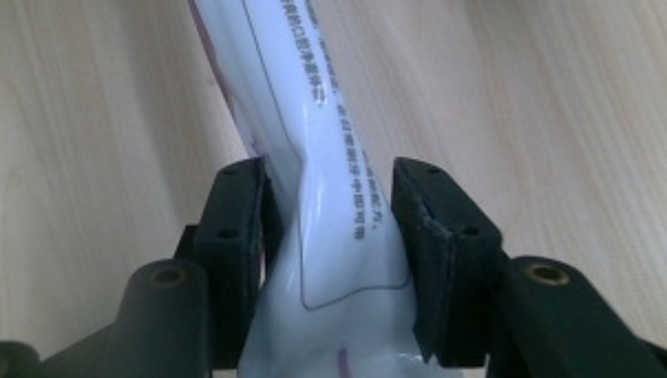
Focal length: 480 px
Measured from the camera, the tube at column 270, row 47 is 8.0 cm away.
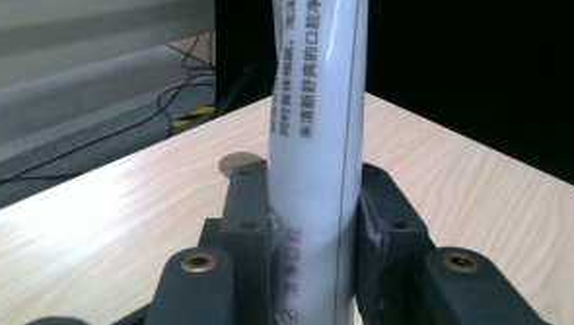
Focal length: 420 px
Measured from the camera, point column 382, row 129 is 51.6 cm away.
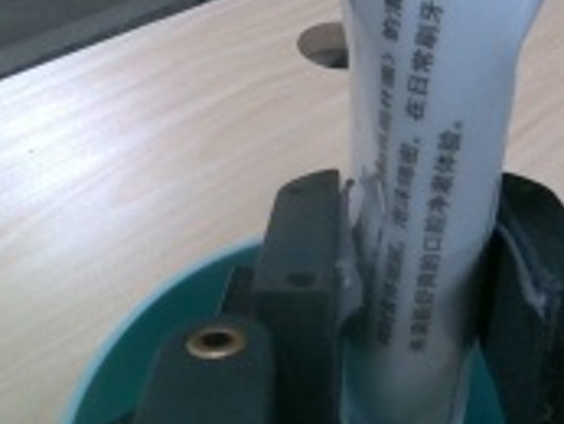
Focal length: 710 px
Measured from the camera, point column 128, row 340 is 12.0 cm away.
